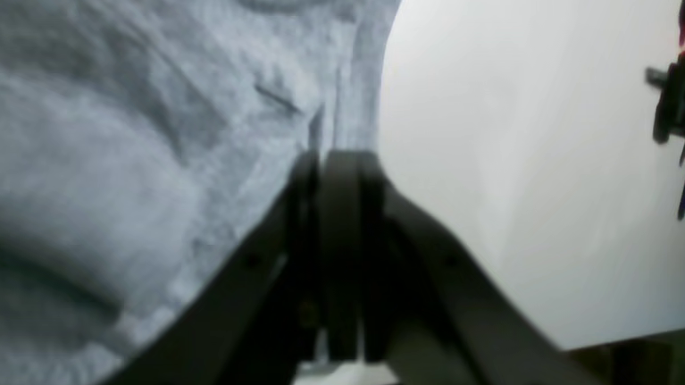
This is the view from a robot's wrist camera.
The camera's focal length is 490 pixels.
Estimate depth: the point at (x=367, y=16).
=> Its depth is about 26.1 cm.
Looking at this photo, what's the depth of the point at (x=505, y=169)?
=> Somewhere near 34.5 cm.
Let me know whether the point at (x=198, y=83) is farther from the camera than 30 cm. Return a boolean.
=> False
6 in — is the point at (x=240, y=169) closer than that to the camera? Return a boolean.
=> False
